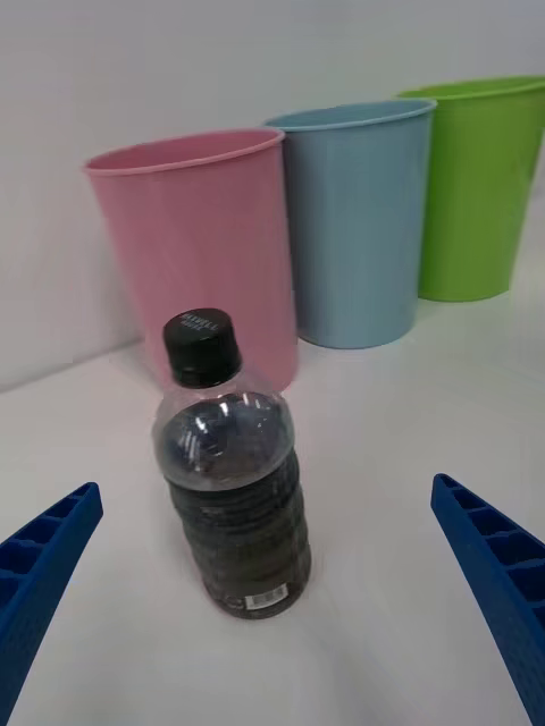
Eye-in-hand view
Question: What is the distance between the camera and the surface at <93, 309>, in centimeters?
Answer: 50.1 centimeters.

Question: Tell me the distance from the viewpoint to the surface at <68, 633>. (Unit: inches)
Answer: 10.1 inches.

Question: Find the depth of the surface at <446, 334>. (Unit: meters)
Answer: 0.486 meters.

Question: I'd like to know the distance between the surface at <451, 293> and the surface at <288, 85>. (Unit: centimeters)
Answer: 30.6 centimeters.

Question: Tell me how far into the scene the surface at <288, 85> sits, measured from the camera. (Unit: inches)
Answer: 19.7 inches.

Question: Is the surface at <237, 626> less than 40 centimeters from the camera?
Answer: Yep.

